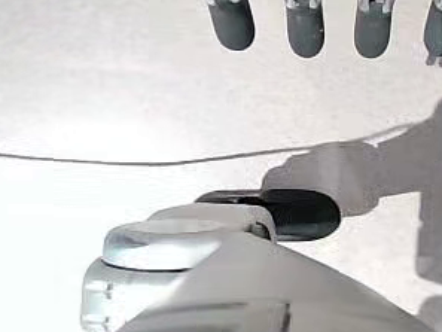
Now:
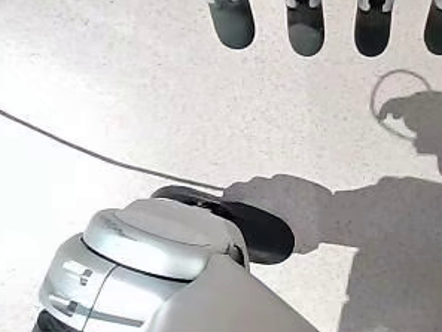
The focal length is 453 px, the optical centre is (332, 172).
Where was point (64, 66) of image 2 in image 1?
[73, 123]
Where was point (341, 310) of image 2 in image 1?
[414, 257]
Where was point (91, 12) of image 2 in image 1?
[76, 64]
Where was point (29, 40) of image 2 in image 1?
[34, 112]
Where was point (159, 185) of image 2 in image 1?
[194, 194]
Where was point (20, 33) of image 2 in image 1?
[24, 108]
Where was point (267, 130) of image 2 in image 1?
[276, 112]
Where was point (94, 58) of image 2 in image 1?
[95, 106]
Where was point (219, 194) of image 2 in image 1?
[256, 187]
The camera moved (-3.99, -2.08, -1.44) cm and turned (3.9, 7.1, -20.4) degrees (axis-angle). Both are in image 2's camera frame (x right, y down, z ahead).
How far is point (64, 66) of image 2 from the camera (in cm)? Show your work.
Same point in image 1: (73, 123)
Lens distortion: too large to triangulate
Depth ≈ 60.8 cm
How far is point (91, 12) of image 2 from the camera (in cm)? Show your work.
Same point in image 1: (76, 64)
Lens distortion: too large to triangulate
Depth ≈ 61.9 cm
